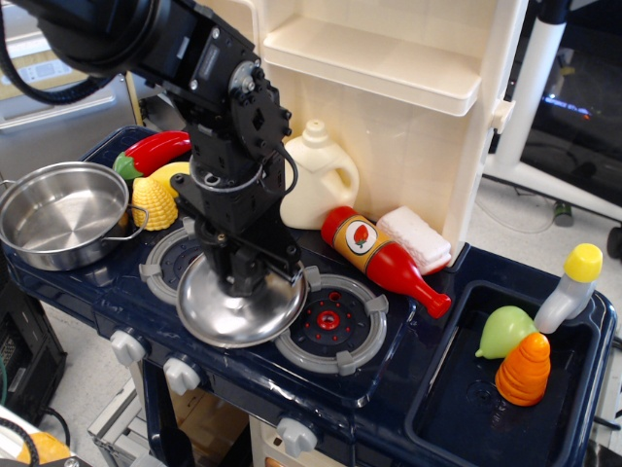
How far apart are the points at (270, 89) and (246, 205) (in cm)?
6.8
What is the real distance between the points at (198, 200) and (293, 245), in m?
0.069
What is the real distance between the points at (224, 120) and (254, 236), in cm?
8.1
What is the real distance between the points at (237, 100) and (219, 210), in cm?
9.4
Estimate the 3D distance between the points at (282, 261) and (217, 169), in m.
0.077
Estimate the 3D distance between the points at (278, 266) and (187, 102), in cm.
11.3
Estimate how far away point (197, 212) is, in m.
0.384
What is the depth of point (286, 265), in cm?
36.0
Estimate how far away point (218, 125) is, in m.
0.293
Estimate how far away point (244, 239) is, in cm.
34.9
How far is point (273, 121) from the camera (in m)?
0.303
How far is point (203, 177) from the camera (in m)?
0.318
